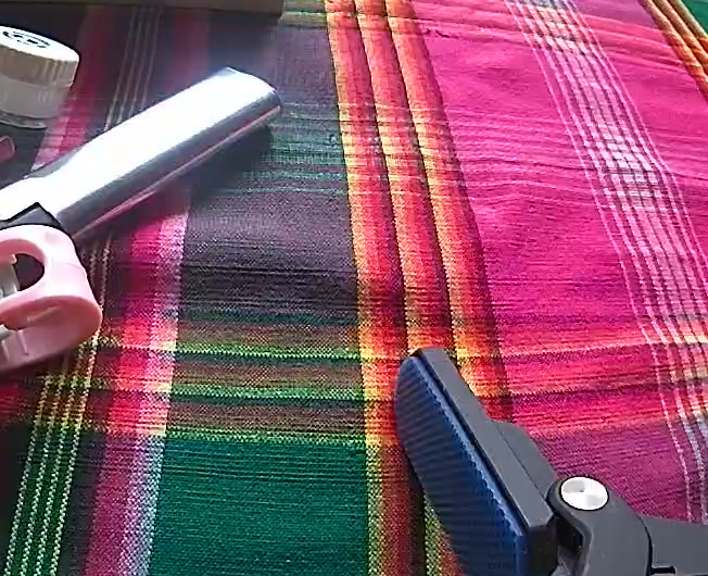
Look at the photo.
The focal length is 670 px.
Compute the depth of pixel x=465, y=302 in camera coordinates.
A. 14.8 cm
B. 24.2 cm
=> A
Range to pixel x=253, y=299?
A. 7.0 cm
B. 13.7 cm
=> B
Verify: pixel x=185, y=8 has smaller depth from the camera than pixel x=370, y=209.
A. Yes
B. No
=> B
